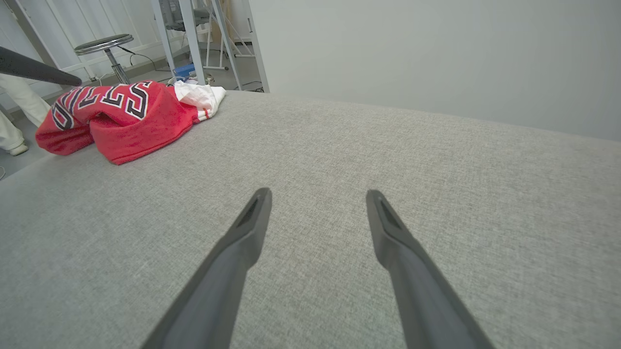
camera-to-grey wall at (436, 48) distance = 44.0 cm
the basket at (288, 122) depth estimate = Not in this picture
range offset the garment at (116, 116) behind the spot at (431, 236) = 14.4 cm
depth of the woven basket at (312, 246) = Woven basket not visible
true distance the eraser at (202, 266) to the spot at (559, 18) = No eraser in this image
